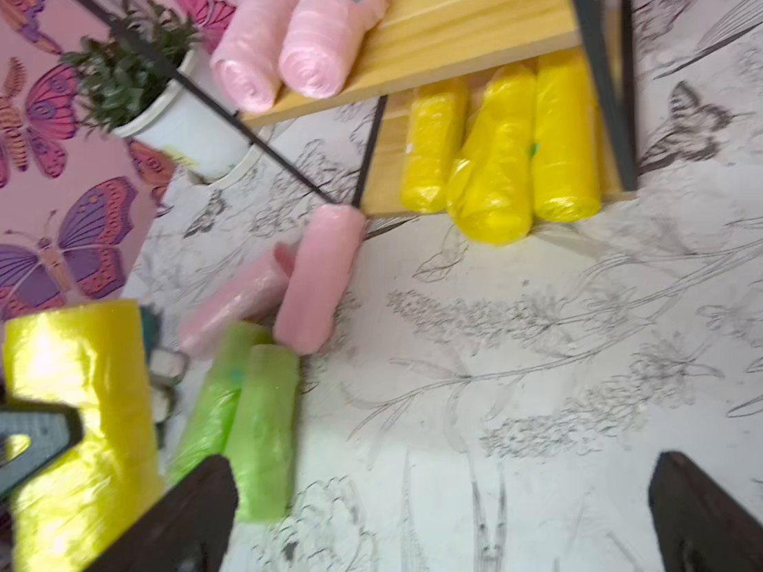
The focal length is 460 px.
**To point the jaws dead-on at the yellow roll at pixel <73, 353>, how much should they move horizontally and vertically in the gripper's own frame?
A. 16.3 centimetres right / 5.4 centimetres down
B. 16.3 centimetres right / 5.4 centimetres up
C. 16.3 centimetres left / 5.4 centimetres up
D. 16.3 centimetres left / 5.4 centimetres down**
D. 16.3 centimetres left / 5.4 centimetres down

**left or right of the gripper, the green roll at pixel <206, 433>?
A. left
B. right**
A. left

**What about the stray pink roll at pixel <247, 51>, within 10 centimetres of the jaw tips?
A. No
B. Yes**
A. No

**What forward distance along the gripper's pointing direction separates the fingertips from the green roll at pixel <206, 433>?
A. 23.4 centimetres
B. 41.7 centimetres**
A. 23.4 centimetres

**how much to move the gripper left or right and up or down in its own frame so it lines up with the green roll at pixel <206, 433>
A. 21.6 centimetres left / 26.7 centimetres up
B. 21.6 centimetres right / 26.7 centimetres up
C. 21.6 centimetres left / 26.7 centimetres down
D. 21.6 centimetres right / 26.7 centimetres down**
C. 21.6 centimetres left / 26.7 centimetres down

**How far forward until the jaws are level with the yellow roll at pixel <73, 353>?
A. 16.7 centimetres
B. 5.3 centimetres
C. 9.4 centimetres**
C. 9.4 centimetres

